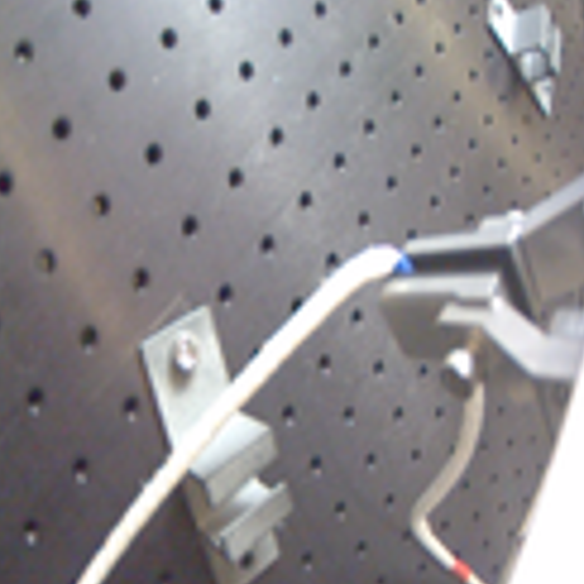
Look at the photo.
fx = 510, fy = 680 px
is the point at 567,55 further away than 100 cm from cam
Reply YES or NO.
NO

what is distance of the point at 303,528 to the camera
21.6 cm

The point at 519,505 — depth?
33.2 cm

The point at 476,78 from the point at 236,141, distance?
17.8 cm

